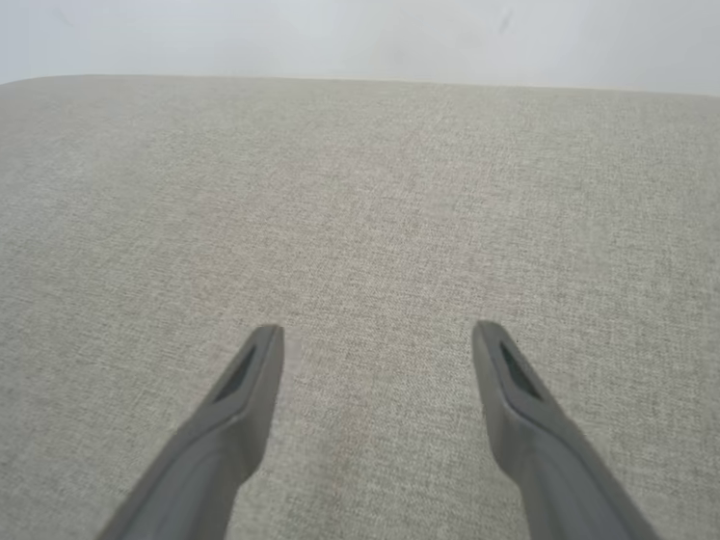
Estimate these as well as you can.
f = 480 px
Operator: I need to know: is the point at (308, 468) over 65 mm from the camera? Write 1 for yes and 0 for no.
Robot: 1
Operator: What's the distance to the point at (345, 525) from the camera position (millimeters)?
Robot: I'd say 126 mm.
Operator: From this vantage point, how far off is the point at (608, 412) (millimeters)?
Robot: It's roughly 134 mm from the lens.
Operator: the depth at the point at (168, 474) (millimeters)?
Robot: Its depth is about 70 mm.
